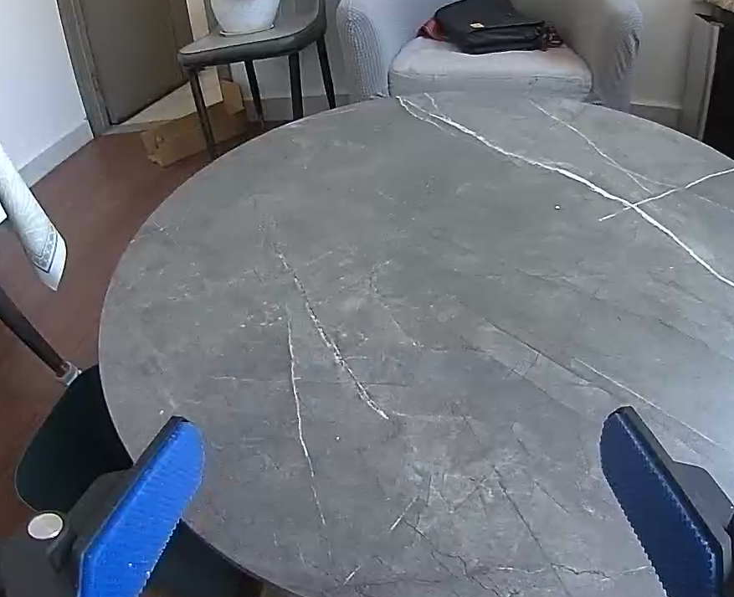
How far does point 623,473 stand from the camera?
92mm

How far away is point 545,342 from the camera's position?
22.7 cm

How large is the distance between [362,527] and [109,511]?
0.113 meters

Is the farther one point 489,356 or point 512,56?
point 512,56

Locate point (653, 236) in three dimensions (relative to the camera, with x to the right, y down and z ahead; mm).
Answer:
(175, -36, 278)

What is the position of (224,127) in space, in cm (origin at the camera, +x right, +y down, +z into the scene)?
(-54.5, -63.7, 181.9)

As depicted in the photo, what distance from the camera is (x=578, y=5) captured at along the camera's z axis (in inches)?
41.39

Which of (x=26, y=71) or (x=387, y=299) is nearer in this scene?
(x=387, y=299)

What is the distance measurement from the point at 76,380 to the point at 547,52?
123.9cm

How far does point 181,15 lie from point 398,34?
1999 millimetres

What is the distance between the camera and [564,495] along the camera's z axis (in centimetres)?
16.8

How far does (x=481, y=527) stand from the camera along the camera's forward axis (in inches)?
6.49

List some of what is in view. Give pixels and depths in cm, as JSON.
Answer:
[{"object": "bin", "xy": [65, 442], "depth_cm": 55.3}, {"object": "round grey marble table", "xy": [469, 275], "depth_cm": 27.2}]

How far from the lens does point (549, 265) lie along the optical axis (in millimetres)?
269

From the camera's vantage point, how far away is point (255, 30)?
4.615 ft

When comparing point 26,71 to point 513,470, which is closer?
point 513,470

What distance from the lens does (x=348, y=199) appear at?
346 millimetres

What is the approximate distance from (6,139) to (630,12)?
7.498 feet
